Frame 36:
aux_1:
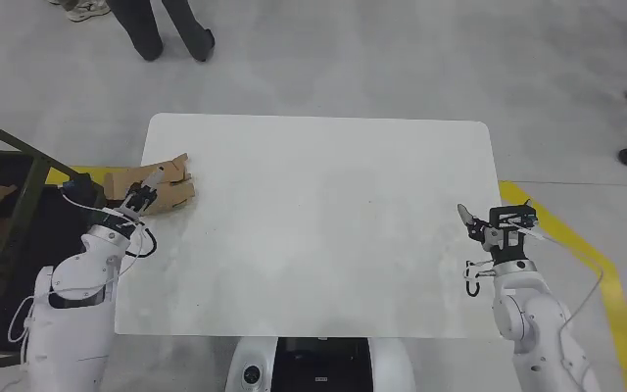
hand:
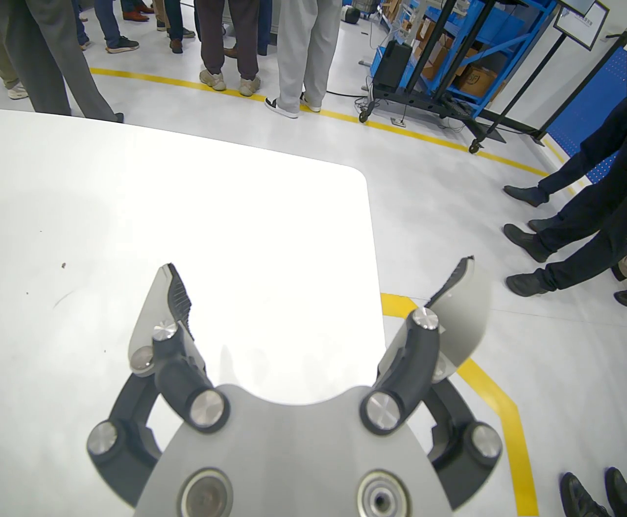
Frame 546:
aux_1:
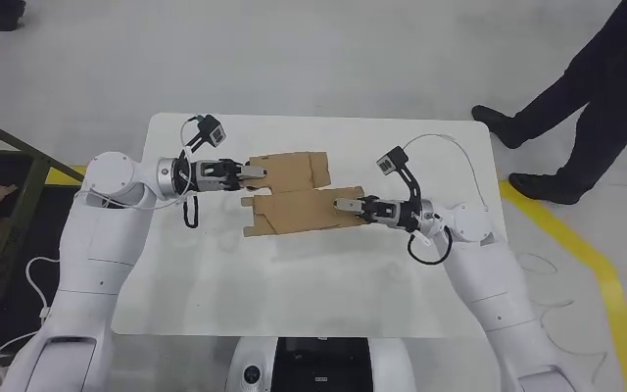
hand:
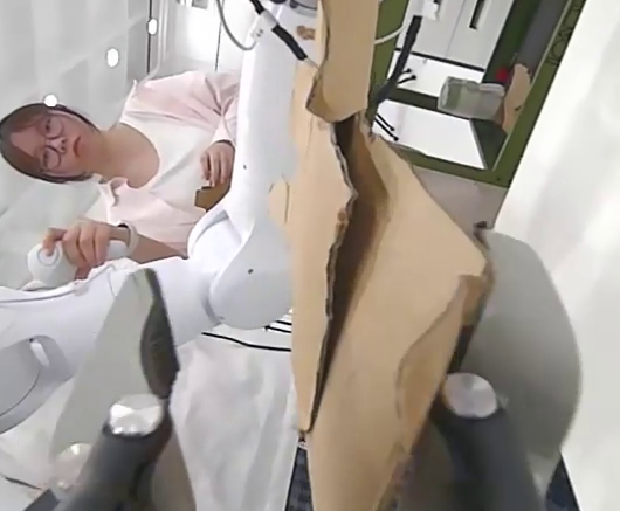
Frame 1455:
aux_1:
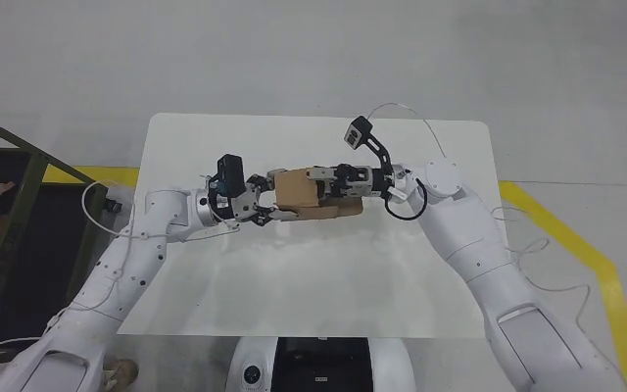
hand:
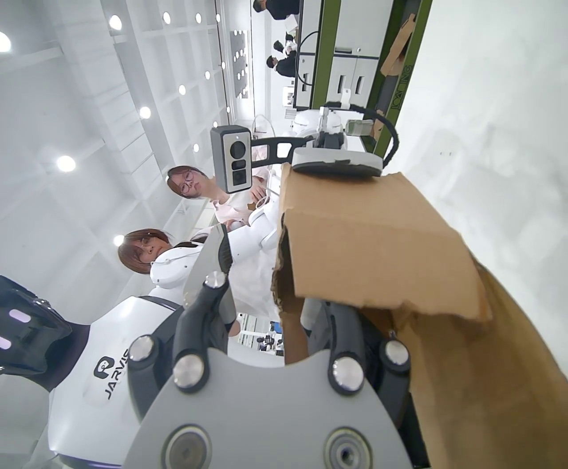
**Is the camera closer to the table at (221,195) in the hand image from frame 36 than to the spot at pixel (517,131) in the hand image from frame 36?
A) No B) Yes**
B) Yes

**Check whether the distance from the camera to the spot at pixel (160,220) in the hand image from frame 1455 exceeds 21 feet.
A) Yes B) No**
B) No

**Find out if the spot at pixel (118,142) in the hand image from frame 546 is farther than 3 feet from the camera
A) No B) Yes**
B) Yes

